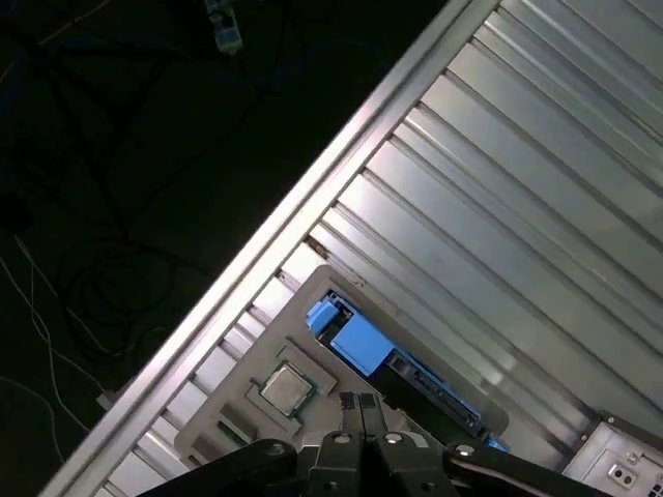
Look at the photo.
<question>How far is the surface at column 219, row 420 from me, looking through this camera (centimeters)? Reply in plain English.</question>
<answer>Depth: 32.9 cm.</answer>
<question>distance from camera to the surface at column 178, row 163 (centimeters)? Reply in plain English.</question>
<answer>Close to 118.5 cm.</answer>
<question>closer to camera: the disk at column 356, row 343 or the grey fixture plate at column 311, row 284? Reply in plain English.</question>
<answer>It looks like the disk is nearer.</answer>
<question>how far behind the processor chip at column 285, row 388, depth-wise, is the surface at column 203, row 227 (centimeters)? Reply in plain English.</question>
<answer>Approximately 84.2 cm.</answer>
<question>I'd like the distance from the camera to the surface at column 257, row 282. (Unit: centimeters) Reply in plain English.</question>
<answer>Looks like 36.4 cm.</answer>
<question>Give me the range from the camera to the surface at column 294, row 30. (Unit: centimeters) Reply in plain English.</question>
<answer>120.6 cm or so.</answer>
<question>Where along the depth axis is the surface at column 56, row 319, counting from the camera (centimeters)? Reply in plain English.</question>
<answer>About 118.2 cm from the camera.</answer>
